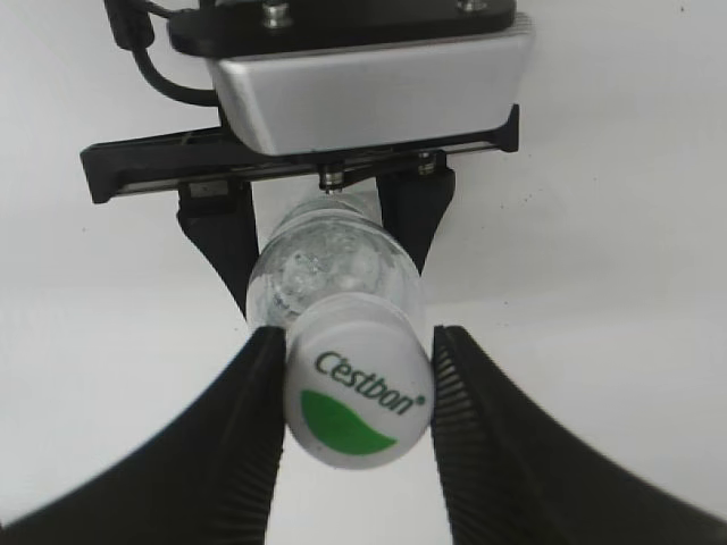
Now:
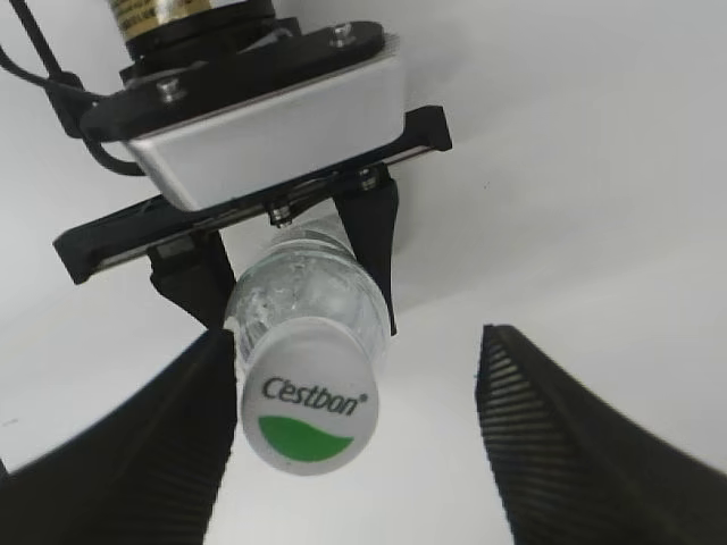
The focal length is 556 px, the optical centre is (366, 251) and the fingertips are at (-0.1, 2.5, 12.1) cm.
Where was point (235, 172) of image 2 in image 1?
[325, 122]
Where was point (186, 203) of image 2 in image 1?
[263, 144]
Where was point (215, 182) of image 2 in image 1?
[300, 128]
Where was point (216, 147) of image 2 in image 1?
[312, 89]
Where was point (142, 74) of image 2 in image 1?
out of view
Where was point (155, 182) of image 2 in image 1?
[227, 113]
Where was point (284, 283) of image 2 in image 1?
[327, 251]
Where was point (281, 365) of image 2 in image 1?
[341, 342]
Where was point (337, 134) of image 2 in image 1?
[442, 107]
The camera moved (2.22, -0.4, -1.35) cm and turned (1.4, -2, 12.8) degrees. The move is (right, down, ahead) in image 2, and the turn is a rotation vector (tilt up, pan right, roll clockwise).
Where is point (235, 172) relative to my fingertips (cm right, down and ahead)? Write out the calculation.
In image 1: (325, 122)
Lens distortion: small
With the camera's turn undone = (325, 122) rotated by (-1.4, 2, -12.8) degrees = (319, 146)
Disparity in x = 319 - 235 = 84 px
Pixels from centre = 319 - 366 = -47 px
Depth = (focal length * move right - pixels from centre * move ahead) / disparity = (556 * 2.22 - (-47) * (-1.35)) / 84 = (1234.32 - 63.45) / 84 = 1170.87 / 84 = 13.9 cm
Right of the camera = (x - centre x) * depth / focal length = (235 - 366) * 13.9 / 556 = -3.3 cm
Down from the camera = (y - centre y) * depth / focal length = (172 - 251) * 13.9 / 556 = -2.0 cm
From the fingertips = (right, down, depth) - fingertips = (-3.3, -2.0, 13.9) - (-0.1, 2.5, 12.1) = (-3.2, -4.5, 1.8) cm
Between the fingers? no
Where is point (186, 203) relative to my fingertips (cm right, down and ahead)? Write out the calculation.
In image 1: (263, 144)
Lens distortion: small
With the camera's turn undone = (263, 144) rotated by (-1.4, 2, -12.8) degrees = (264, 182)
Disparity in x = 264 - 186 = 78 px
Pixels from centre = 264 - 366 = -102 px
Depth = (focal length * move right - pixels from centre * move ahead) / disparity = (556 * 2.22 - (-102) * (-1.35)) / 78 = (1234.32 - 137.7) / 78 = 1096.62 / 78 = 14.1 cm
Right of the camera = (x - centre x) * depth / focal length = (186 - 366) * 14.1 / 556 = -4.6 cm
Down from the camera = (y - centre y) * depth / focal length = (203 - 251) * 14.1 / 556 = -1.2 cm
From the fingertips = (right, down, depth) - fingertips = (-4.6, -1.2, 14.1) - (-0.1, 2.5, 12.1) = (-4.5, -3.7, 2.0) cm
Between the fingers? no
